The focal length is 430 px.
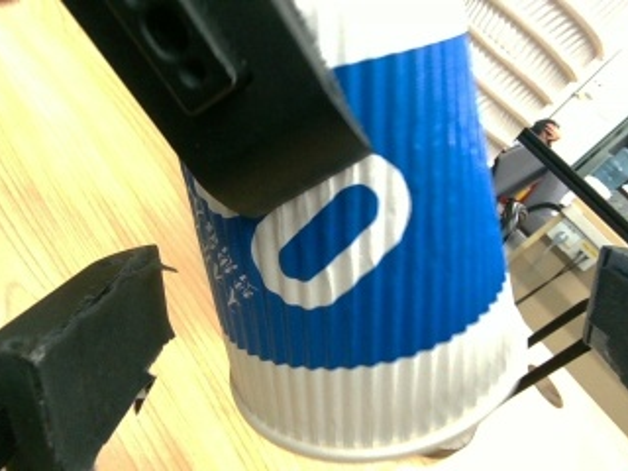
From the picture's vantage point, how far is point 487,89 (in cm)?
20.2

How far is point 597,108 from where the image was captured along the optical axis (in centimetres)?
367.8

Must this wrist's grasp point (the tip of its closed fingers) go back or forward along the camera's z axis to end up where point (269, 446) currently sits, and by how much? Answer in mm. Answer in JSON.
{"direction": "forward", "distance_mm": 84}

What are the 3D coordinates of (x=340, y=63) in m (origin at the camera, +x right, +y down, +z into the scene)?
(0.004, -0.024, 0.060)

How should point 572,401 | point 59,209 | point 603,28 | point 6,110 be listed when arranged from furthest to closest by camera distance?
point 572,401 > point 6,110 > point 59,209 > point 603,28

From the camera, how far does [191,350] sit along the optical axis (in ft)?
0.68

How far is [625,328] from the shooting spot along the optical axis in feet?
0.27

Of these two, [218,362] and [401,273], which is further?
[218,362]

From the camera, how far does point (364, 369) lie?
6.7 centimetres

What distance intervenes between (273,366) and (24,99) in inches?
10.50

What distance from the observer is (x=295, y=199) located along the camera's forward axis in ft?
0.19

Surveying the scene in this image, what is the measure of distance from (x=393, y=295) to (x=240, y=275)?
0.078 feet

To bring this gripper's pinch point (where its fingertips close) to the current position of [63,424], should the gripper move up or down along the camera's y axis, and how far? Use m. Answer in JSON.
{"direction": "down", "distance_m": 0.021}

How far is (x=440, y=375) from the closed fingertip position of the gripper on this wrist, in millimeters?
41

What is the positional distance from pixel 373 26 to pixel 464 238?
3.5 cm

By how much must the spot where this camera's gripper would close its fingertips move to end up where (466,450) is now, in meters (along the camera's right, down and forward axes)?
(0.084, 0.133, 0.161)

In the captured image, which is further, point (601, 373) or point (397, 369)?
point (601, 373)

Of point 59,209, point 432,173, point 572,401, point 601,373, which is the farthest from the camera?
point 601,373

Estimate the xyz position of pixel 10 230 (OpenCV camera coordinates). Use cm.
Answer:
(-13.3, -0.2, 19.5)

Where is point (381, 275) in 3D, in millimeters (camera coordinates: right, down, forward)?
(10, 6, 61)

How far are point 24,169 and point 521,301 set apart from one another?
60.92 inches

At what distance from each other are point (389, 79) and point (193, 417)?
17.0cm

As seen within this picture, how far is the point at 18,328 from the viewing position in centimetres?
6.7

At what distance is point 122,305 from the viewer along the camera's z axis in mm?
83

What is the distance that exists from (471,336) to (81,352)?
2.54 inches

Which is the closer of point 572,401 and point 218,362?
point 218,362

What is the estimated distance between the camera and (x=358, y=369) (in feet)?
0.22
